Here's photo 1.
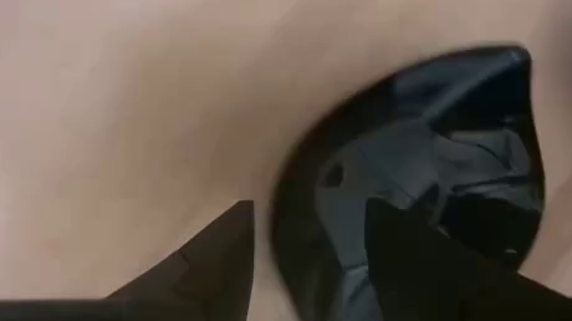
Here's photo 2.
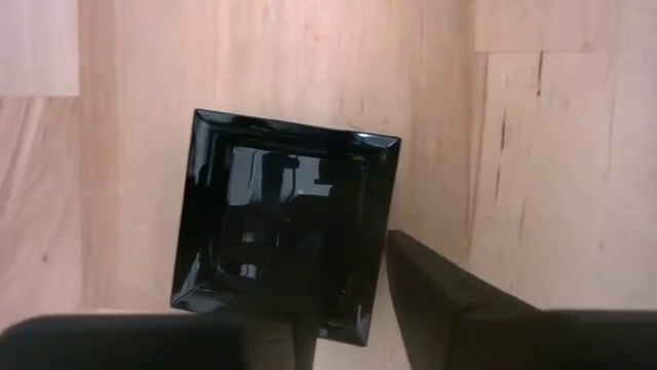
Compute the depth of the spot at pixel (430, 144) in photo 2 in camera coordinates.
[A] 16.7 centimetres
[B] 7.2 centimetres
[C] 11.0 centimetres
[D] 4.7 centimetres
[C] 11.0 centimetres
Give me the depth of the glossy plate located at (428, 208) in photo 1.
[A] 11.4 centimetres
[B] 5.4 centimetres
[A] 11.4 centimetres
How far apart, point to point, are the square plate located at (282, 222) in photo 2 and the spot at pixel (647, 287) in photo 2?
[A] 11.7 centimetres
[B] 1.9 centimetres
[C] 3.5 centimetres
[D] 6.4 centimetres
[A] 11.7 centimetres
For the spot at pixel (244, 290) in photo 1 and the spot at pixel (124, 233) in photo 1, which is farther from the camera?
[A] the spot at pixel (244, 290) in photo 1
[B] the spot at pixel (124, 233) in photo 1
[B] the spot at pixel (124, 233) in photo 1
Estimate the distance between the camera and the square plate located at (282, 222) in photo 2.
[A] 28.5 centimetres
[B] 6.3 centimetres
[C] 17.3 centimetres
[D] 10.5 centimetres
[D] 10.5 centimetres
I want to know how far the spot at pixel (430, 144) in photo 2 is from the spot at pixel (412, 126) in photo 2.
0.8 centimetres
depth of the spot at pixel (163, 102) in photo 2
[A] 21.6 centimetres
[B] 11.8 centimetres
[B] 11.8 centimetres
